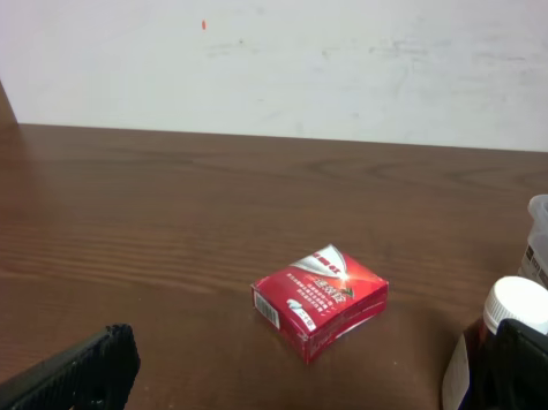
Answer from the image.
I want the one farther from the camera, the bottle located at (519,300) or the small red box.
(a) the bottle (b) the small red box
(b)
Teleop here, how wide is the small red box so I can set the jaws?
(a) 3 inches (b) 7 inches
(a)
